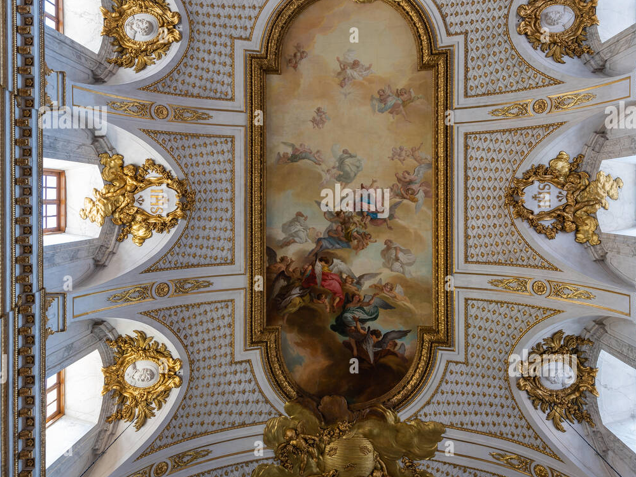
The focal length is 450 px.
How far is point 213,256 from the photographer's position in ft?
35.1

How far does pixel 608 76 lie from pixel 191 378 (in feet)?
35.5

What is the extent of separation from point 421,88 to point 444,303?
5005mm

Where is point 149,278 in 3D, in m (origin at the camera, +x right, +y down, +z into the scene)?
(-3.57, 0.84, 10.02)

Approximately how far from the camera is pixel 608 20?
8483mm

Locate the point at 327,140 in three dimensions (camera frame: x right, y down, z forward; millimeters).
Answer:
(230, -2279, 10582)

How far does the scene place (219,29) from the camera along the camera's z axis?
1014 centimetres

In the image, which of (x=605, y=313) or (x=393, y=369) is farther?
(x=393, y=369)

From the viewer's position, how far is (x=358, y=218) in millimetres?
10762

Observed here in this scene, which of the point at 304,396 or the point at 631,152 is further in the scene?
the point at 304,396

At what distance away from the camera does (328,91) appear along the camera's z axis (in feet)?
34.3

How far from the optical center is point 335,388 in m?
10.9

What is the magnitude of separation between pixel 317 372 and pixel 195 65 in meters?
7.58

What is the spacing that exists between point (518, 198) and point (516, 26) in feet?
11.9

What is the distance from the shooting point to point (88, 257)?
985 centimetres

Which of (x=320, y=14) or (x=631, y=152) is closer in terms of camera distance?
(x=631, y=152)

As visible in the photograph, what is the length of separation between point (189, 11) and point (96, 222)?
4.88 metres

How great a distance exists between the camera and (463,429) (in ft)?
33.7

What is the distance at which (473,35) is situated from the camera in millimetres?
9563

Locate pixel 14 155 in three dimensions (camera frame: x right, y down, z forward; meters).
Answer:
(-4.51, -1.24, 7.17)

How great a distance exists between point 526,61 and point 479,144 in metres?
1.93
